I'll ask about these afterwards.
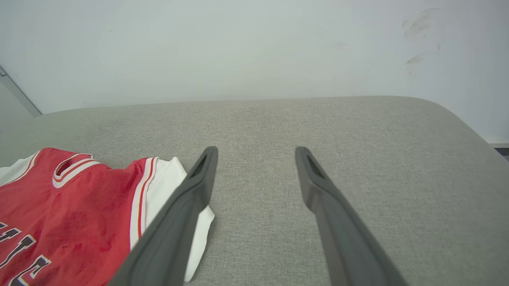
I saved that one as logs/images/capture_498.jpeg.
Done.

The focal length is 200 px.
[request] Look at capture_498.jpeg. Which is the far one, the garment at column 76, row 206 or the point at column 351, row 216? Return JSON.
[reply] {"answer": "garment at column 76, row 206"}
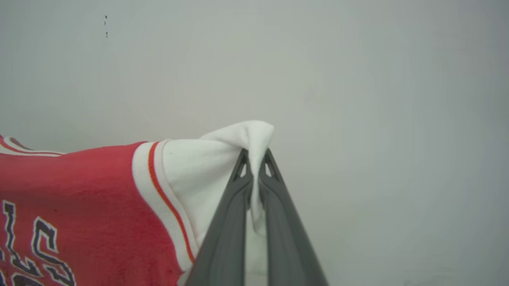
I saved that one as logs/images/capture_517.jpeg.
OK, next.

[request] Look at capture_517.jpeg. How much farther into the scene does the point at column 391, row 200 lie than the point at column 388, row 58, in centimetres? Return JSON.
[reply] {"answer_cm": 8}
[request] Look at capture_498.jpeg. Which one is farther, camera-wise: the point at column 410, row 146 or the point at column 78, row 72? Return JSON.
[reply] {"answer": "point at column 78, row 72"}
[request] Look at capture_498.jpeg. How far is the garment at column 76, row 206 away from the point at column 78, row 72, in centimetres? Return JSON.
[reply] {"answer_cm": 68}
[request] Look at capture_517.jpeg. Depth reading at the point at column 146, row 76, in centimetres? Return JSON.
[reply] {"answer_cm": 33}
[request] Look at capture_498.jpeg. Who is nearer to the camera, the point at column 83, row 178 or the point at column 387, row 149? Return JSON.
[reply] {"answer": "point at column 83, row 178"}
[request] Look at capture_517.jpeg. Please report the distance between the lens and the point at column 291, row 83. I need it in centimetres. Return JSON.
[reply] {"answer_cm": 32}
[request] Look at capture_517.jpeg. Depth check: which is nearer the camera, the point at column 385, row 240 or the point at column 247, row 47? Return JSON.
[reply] {"answer": "point at column 247, row 47"}
